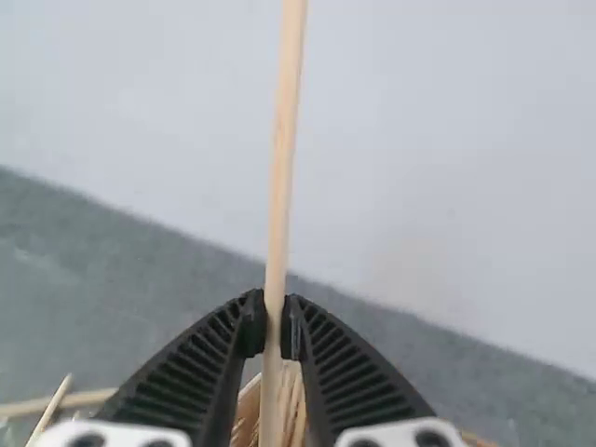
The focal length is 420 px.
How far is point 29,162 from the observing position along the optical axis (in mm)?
514

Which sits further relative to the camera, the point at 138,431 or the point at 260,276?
the point at 260,276

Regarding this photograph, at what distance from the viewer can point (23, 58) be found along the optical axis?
0.43m

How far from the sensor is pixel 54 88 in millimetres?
446

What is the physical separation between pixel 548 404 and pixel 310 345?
1.468ft

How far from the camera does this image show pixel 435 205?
414 millimetres

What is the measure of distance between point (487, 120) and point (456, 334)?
0.25 metres

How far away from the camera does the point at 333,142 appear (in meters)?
0.40

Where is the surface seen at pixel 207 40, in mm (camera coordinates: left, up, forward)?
(89, 164, 377)

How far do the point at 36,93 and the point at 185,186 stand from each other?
18.5 centimetres

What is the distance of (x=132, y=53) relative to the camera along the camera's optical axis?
403 millimetres

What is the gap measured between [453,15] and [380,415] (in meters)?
0.32

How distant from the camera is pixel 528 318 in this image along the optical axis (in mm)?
464

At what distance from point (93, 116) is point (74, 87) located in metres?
0.03

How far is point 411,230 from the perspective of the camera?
43.7 cm

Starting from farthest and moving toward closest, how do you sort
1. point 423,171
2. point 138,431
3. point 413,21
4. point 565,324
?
point 565,324 > point 423,171 > point 413,21 > point 138,431

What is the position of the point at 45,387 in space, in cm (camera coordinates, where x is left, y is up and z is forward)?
(20.9, -13.1, 33.6)

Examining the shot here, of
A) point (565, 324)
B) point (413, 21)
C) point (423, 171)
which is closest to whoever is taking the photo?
point (413, 21)

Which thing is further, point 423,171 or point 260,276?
point 260,276

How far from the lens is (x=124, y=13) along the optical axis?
382 millimetres

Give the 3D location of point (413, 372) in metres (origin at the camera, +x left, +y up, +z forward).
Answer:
(-0.108, -0.151, 0.430)

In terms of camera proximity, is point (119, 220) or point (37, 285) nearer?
point (37, 285)

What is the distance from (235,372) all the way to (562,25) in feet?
1.10
